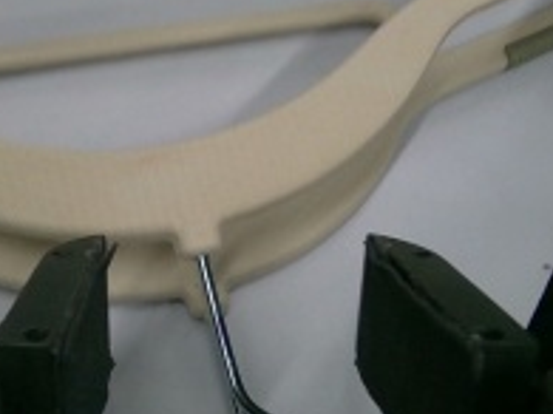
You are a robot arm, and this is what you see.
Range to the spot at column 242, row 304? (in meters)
0.13 meters
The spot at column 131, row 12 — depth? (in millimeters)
160 millimeters
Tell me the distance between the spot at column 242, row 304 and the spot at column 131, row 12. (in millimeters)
84 millimeters
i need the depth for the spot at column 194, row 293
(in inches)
5 inches
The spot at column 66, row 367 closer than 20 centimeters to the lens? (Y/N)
Y
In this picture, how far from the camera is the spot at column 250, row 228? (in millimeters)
127 millimeters
